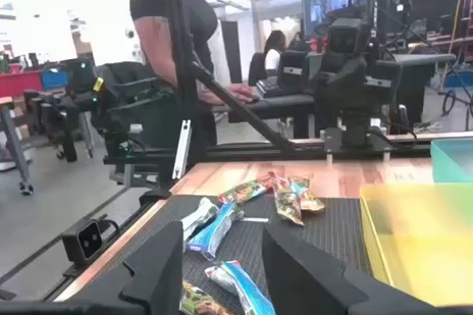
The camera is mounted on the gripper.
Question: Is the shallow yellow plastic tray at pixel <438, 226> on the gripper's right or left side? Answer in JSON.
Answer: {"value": "right"}

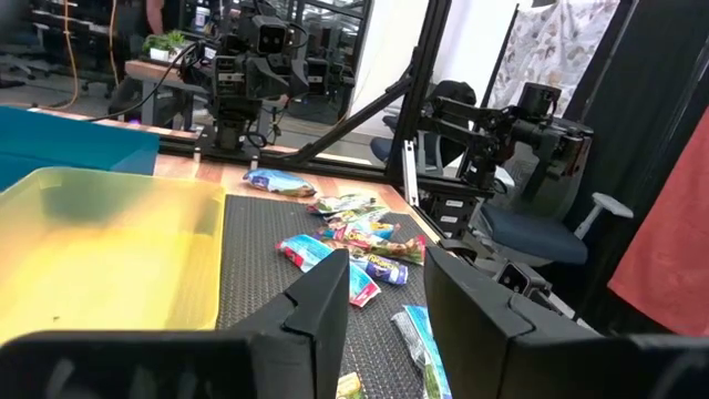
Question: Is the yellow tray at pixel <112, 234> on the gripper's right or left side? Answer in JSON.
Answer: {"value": "left"}

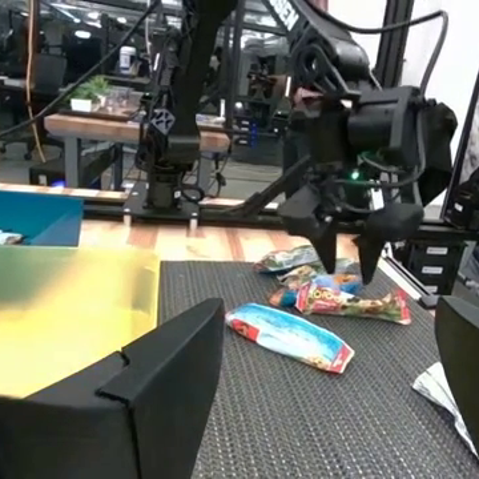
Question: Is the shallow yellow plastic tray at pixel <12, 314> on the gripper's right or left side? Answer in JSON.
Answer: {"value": "left"}

